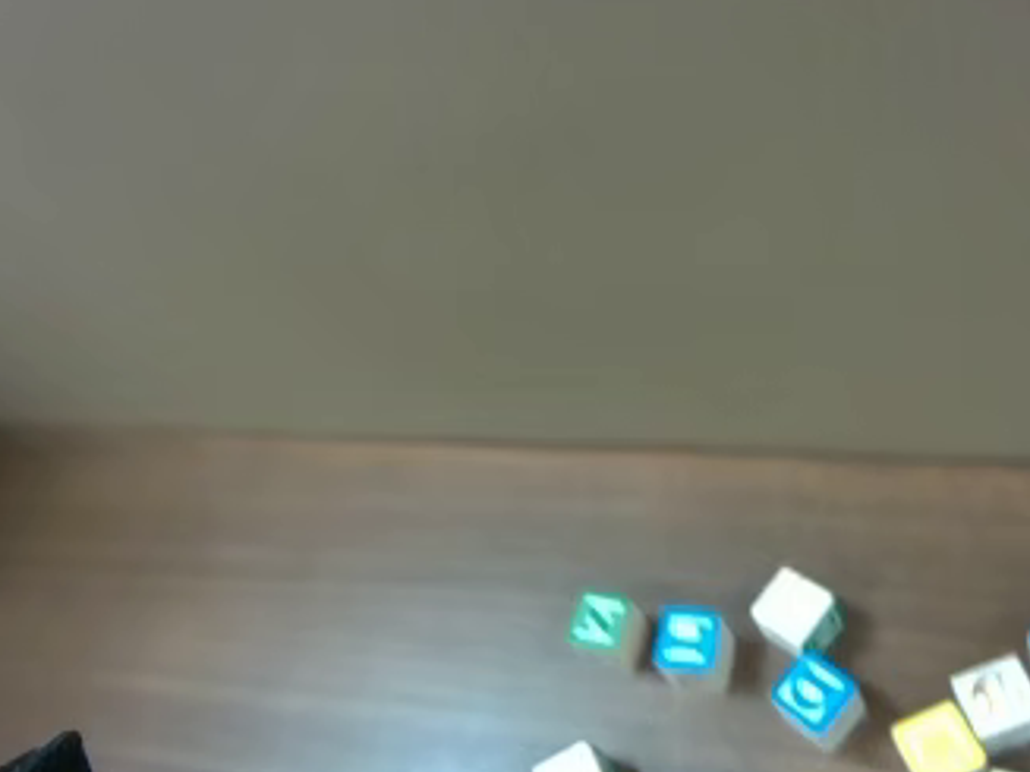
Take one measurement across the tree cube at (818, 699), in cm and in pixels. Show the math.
True span ≈ 3.9 cm
Opposite edges: (785, 673), (854, 727)
Apparent span = √((854 - 785)² + (727 - 673)²) = 88 px
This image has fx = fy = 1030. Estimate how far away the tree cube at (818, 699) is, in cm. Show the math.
Depth = focal length · true span / apparent span = 1030 · 3.9 / 88 = 45.6 cm
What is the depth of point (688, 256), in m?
0.463
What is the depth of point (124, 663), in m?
0.682
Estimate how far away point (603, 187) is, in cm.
43.9
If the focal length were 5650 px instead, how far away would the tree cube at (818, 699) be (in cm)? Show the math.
Depth = focal length · true span / apparent span = 5650 · 3.9 / 88 = 250.4 cm
